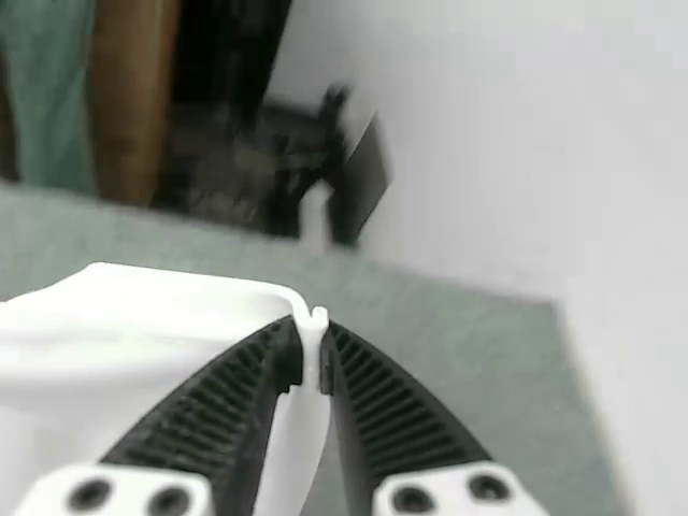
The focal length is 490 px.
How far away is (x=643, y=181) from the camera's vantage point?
1.792ft

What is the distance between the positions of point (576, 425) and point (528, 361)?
7.5 cm

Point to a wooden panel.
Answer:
[129, 97]

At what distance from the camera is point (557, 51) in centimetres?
71.0

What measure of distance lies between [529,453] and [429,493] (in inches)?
17.65

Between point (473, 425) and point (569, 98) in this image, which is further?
point (569, 98)

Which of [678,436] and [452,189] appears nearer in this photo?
[678,436]

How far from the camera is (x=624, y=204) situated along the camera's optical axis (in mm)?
564

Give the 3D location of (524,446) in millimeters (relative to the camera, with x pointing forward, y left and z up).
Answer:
(462, -174, -182)

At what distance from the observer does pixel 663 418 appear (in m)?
0.475

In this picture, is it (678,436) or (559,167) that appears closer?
(678,436)

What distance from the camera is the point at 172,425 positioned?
0.286ft

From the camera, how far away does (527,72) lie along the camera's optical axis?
0.763m

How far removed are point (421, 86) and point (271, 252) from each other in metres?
0.710

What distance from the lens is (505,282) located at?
0.715 m

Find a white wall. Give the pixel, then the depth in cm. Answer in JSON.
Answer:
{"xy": [484, 140], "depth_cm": 83.5}

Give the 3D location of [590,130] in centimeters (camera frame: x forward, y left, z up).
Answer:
(62.9, -32.3, 15.7)

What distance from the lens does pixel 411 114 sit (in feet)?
3.584

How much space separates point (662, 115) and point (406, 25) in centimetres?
78.7
